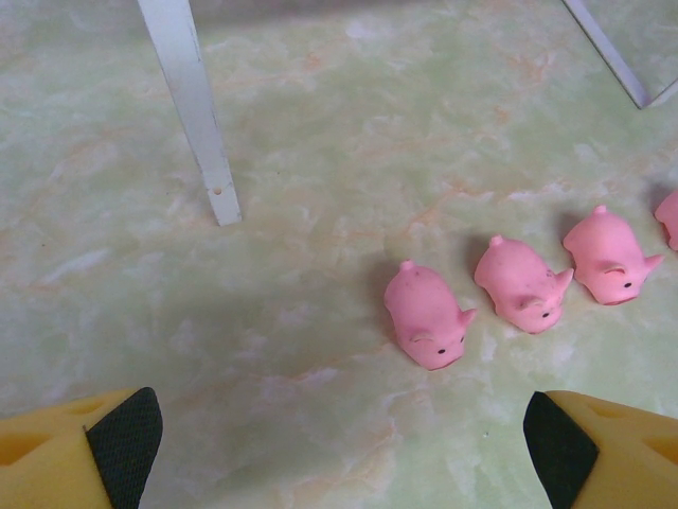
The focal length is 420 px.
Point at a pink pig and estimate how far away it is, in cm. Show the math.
Position in the image: (429, 320)
Opposite edges: (389, 282), (462, 353)
Apparent span = √((462 − 389)² + (353 − 282)²) = 102 px
Real span ≈ 4.4 cm
Depth = focal length × real span / apparent span = 420 × 4.4 / 102 = 18.1 cm
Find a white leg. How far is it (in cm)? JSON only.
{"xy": [167, 18], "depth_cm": 10.5}
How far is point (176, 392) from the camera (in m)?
0.178
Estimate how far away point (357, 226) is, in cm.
21.9
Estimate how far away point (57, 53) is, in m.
0.237
